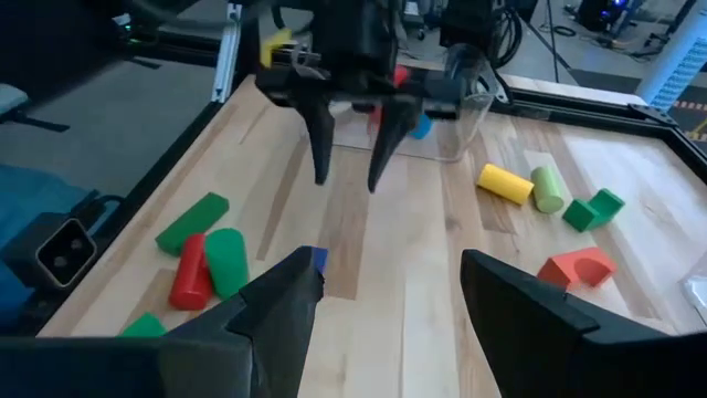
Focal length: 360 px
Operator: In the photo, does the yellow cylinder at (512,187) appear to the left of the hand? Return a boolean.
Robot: false
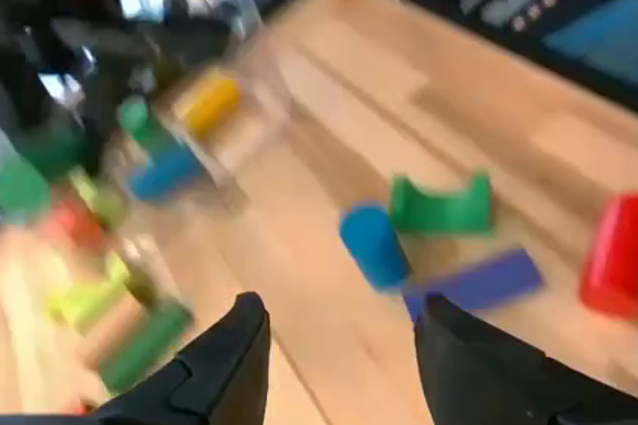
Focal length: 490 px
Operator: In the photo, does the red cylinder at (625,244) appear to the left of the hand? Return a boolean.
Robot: false
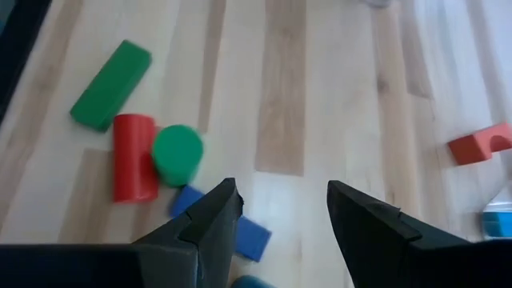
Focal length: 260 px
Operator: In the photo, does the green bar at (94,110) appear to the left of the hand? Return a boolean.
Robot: true
